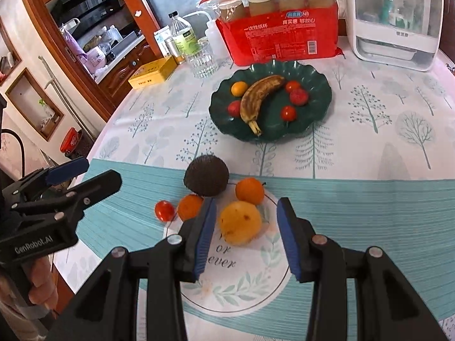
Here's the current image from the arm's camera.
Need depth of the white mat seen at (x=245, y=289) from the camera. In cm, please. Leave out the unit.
20.2

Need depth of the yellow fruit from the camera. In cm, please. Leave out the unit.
20.8

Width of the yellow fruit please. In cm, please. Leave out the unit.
5.4

